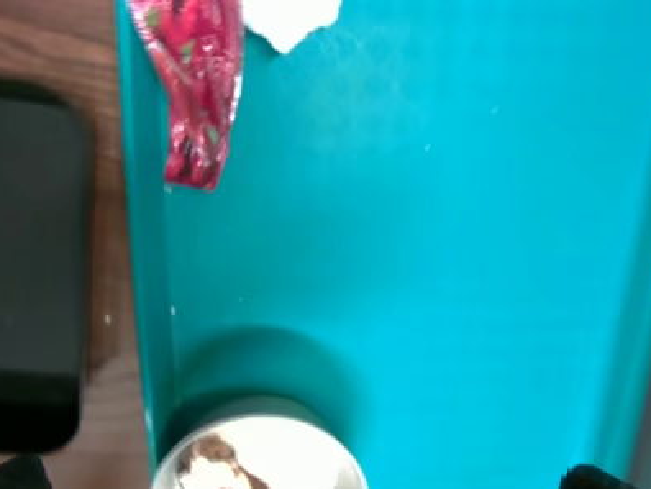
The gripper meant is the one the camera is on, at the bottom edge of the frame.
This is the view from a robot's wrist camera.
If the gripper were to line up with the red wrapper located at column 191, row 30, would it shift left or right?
left
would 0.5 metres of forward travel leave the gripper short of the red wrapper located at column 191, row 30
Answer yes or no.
no
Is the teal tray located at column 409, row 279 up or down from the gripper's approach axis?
down
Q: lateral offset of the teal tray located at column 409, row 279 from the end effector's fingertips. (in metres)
0.060 metres to the right
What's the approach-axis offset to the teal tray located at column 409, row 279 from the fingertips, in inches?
8.4 inches
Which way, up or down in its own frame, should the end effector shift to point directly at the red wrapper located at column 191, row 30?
up
